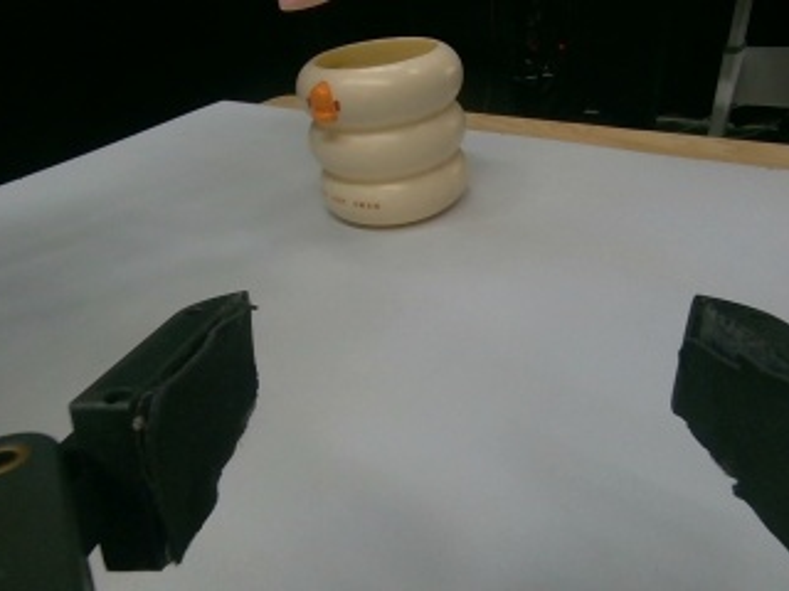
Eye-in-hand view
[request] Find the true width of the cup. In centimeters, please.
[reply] roughly 9.8 centimeters
